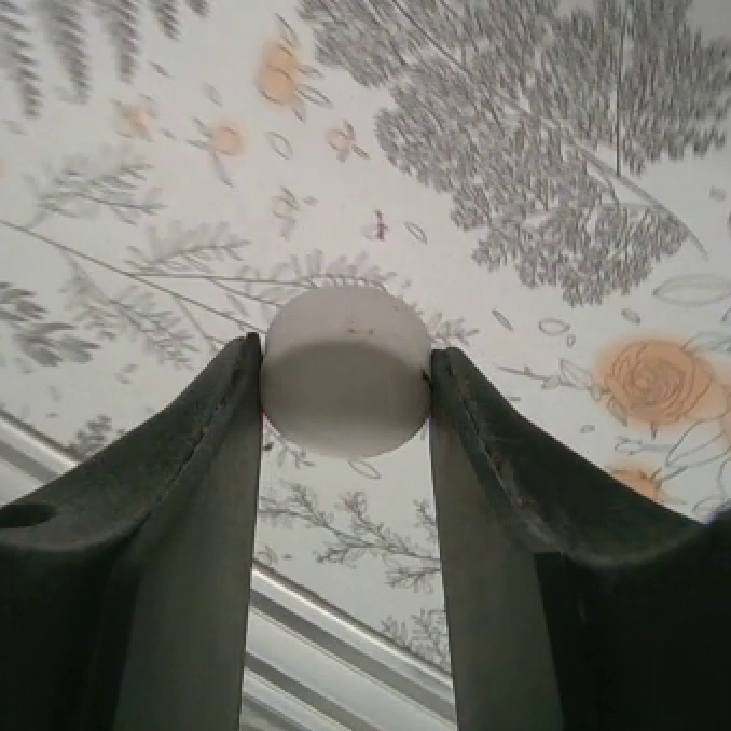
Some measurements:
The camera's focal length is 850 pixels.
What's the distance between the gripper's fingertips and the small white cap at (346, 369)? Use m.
It measures 0.010 m.

